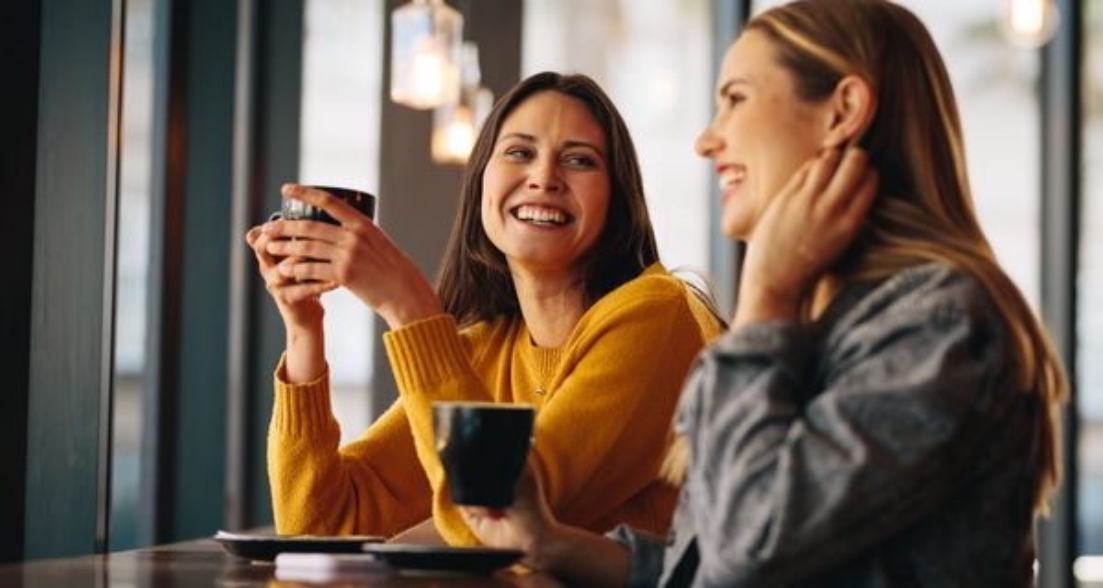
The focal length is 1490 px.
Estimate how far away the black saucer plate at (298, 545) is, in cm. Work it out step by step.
Opposite edges: (213, 535), (382, 541)
Physical size ≈ 18.4 cm
Size in pixels = √((382 - 213)² + (541 - 535)²) = 169 px
Distance from the camera = focal length × physical size / size in pixels = 1490 × 18.4 / 169 = 162.2 cm
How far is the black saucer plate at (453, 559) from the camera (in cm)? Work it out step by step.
Opposite edges: (363, 550), (523, 557)
Physical size ≈ 15.4 cm
Size in pixels = √((523 - 363)² + (557 - 550)²) = 160 px
Distance from the camera = focal length × physical size / size in pixels = 1490 × 15.4 / 160 = 143.4 cm
